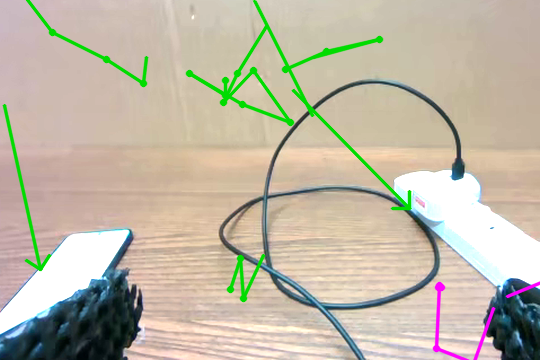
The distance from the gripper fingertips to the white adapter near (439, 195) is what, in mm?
The distance from the fingertips to the white adapter near (439, 195) is 309 mm.
